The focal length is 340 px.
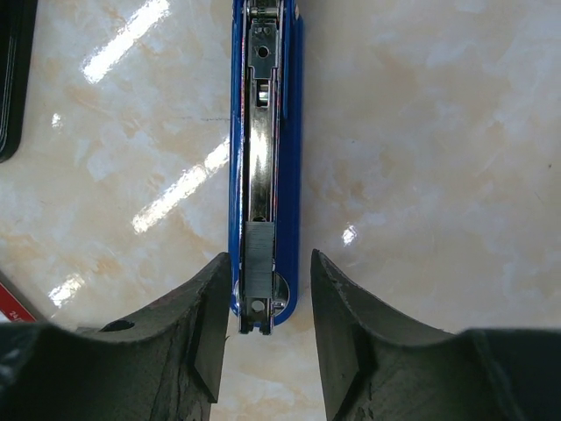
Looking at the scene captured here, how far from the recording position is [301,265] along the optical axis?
0.18 m

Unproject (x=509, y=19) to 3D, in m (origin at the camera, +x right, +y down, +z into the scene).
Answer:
(0.102, -0.086, 0.150)

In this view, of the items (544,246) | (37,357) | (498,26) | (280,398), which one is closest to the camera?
(37,357)

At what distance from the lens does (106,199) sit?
0.587ft

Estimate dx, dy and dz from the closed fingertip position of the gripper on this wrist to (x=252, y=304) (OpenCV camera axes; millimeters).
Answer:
(-9, 20, 4)

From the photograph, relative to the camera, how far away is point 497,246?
0.567ft

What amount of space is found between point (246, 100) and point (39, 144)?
0.382 ft

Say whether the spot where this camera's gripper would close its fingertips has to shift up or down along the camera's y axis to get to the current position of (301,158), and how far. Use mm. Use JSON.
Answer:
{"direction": "up", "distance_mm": 47}

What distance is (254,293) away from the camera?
0.15 m

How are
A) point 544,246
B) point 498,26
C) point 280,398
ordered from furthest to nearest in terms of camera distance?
point 280,398 > point 544,246 > point 498,26

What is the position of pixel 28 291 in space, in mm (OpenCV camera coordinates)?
(-143, 44, 193)

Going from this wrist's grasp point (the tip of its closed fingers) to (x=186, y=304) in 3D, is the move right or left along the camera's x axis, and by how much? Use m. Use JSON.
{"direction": "left", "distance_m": 0.020}

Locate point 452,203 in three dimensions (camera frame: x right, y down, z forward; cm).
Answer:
(8.5, -0.5, 16.9)

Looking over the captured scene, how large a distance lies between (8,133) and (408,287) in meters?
0.22

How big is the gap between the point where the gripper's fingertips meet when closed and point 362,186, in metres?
0.06

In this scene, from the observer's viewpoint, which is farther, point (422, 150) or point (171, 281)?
point (171, 281)

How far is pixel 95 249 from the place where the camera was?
0.18m

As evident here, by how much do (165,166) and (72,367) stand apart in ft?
0.48

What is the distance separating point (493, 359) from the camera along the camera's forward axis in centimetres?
3.3

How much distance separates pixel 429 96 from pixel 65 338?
0.17m

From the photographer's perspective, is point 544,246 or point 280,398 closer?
point 544,246

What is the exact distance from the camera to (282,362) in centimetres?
19.4

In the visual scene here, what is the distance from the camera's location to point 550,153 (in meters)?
0.16

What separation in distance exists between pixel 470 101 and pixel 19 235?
9.52 inches

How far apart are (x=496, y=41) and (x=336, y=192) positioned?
0.10m

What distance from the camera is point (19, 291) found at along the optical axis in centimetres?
19.3
